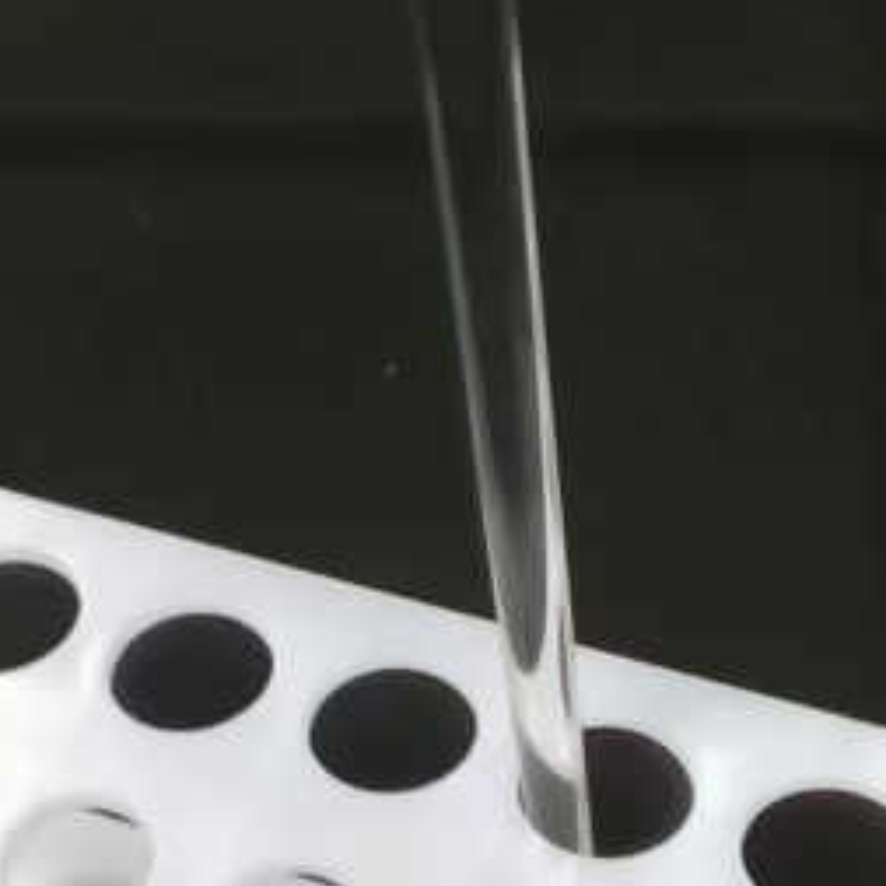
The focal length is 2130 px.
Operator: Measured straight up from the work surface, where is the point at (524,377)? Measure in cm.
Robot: 16.9 cm
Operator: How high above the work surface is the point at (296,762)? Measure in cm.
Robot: 8.9 cm
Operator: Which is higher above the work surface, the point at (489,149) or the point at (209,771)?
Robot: The point at (489,149)
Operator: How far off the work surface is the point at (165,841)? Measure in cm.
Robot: 8.9 cm
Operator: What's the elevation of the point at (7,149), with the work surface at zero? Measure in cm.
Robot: 0.0 cm
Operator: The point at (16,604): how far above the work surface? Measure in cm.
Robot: 7.8 cm
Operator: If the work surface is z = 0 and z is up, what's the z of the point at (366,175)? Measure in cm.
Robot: 0.0 cm
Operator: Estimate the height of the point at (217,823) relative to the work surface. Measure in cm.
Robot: 8.9 cm
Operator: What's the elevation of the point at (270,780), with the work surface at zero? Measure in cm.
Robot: 8.9 cm
